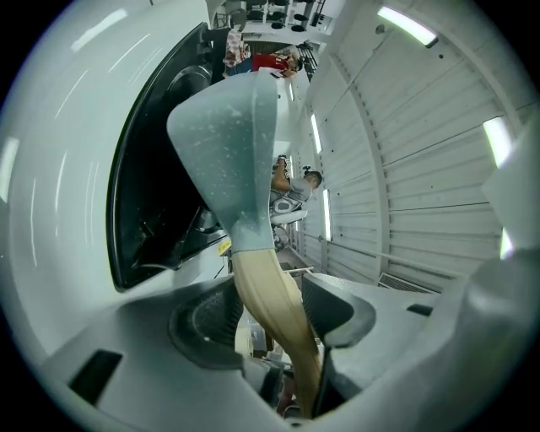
Prompt: I'd like to know the distance between point x=340, y=106 and point x=384, y=278. Give it in centimeters. A rough figure will do. Digits only.
Response: 341

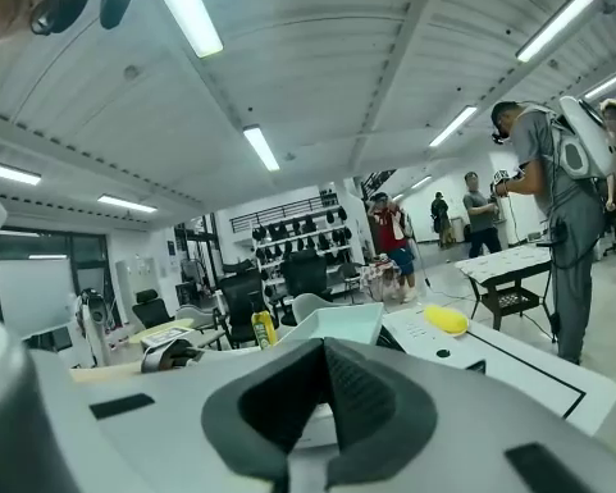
Prompt: I'd like to know the distance between point x=314, y=110 and point x=402, y=226. Give it in centimeters. A rough figure will do. Digits only.
Response: 190

